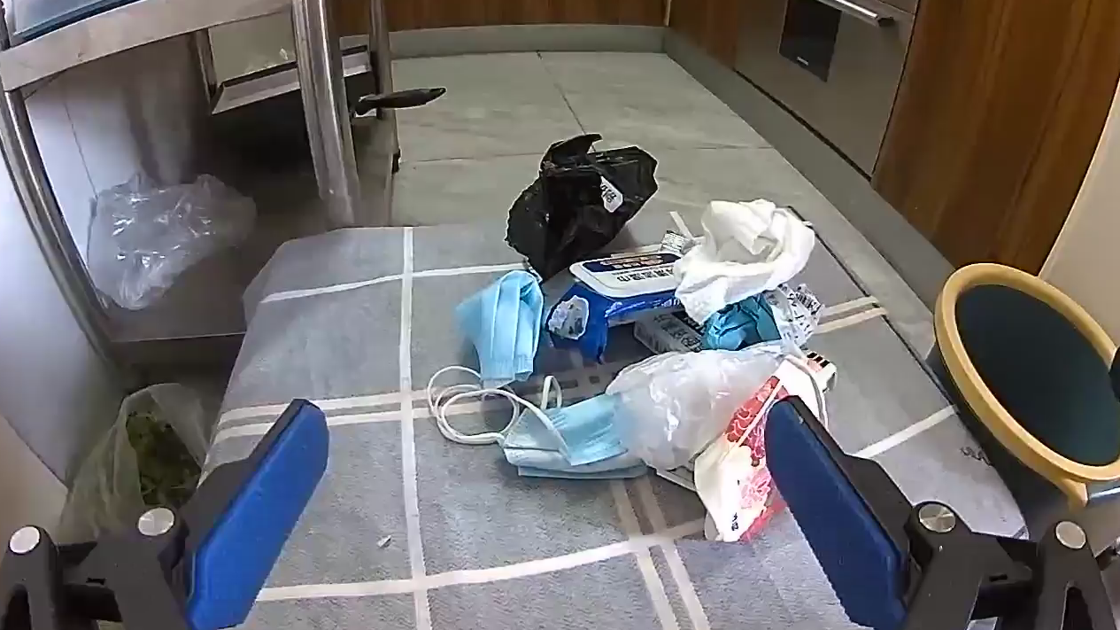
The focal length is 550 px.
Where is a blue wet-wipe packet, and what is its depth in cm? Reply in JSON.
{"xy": [620, 287], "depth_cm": 33.9}
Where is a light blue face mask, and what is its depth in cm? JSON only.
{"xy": [501, 319], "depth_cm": 32.6}
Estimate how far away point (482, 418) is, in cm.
31.9
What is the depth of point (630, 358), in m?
0.36
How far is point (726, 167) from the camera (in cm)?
109.8
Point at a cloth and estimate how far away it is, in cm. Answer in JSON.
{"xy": [753, 247], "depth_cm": 31.5}
